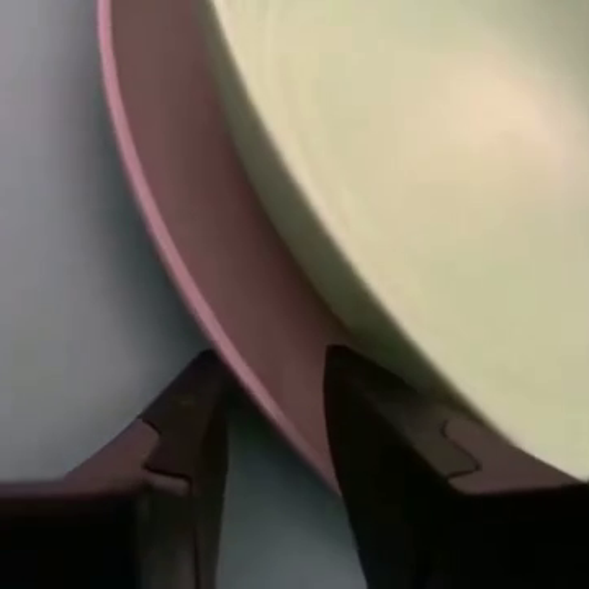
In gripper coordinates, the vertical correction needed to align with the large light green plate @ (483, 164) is 36 mm up.
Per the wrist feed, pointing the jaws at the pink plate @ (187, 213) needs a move up.
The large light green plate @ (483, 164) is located 108 mm from the end effector's fingertips.
